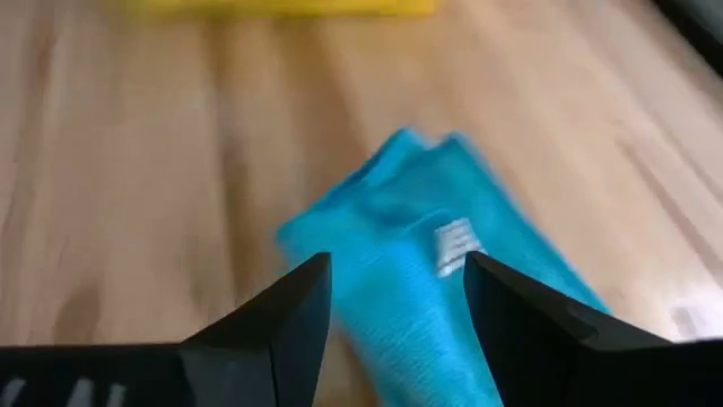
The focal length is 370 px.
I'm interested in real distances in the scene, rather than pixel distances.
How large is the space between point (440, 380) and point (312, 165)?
12.9cm

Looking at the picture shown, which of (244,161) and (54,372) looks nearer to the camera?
(54,372)

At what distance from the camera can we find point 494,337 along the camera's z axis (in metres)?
0.087

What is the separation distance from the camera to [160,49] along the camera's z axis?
0.238 m

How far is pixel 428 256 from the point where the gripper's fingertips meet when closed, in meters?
0.075

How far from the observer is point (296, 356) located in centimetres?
7.0

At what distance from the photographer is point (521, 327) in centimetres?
7.5

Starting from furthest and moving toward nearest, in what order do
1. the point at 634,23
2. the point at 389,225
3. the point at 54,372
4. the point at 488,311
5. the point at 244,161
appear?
the point at 634,23, the point at 244,161, the point at 389,225, the point at 488,311, the point at 54,372

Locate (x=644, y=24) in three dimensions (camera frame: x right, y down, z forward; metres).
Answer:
(0.259, -0.168, 0.340)

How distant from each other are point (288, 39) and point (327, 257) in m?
0.211

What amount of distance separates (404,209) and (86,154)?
0.563 ft

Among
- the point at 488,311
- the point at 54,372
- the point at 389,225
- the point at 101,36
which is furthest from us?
the point at 101,36

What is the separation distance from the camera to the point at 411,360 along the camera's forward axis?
159 millimetres

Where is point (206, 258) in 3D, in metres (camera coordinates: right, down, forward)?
(-0.078, 0.026, 0.178)

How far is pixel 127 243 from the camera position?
175 millimetres

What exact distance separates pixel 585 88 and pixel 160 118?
302 mm

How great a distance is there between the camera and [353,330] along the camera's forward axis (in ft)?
0.546

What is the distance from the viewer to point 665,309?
8.06 inches

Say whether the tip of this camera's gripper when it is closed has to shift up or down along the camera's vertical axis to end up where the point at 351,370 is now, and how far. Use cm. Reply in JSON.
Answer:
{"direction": "down", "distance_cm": 5.6}

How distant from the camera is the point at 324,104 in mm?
236

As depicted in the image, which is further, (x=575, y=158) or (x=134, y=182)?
(x=575, y=158)

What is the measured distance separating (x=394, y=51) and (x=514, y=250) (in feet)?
0.550

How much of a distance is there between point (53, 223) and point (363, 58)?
0.205m

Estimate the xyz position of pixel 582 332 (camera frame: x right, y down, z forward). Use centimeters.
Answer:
(3.6, 2.2, 6.1)

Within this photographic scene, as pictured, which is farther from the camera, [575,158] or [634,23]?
[634,23]

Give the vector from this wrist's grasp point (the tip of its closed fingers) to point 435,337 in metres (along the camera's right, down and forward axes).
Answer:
(0.020, 0.041, 0.055)

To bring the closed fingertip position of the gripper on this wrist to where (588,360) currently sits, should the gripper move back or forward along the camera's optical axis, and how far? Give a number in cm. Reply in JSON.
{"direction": "back", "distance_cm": 5.3}
